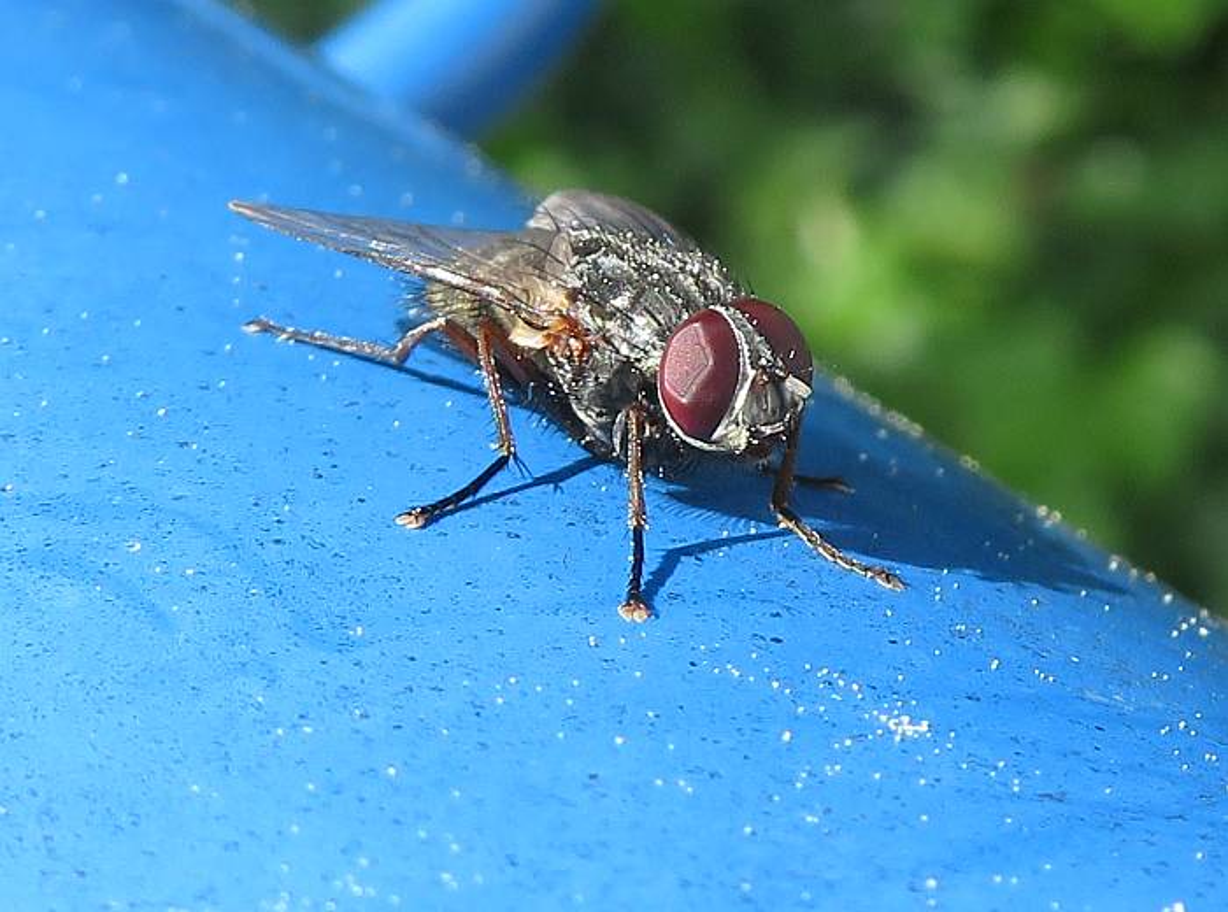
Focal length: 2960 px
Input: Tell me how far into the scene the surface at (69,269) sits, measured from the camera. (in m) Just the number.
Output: 0.035
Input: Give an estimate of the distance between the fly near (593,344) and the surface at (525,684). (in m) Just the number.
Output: 0.014
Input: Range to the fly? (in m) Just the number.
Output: 0.044
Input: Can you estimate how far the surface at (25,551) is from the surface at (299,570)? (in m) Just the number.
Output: 0.003
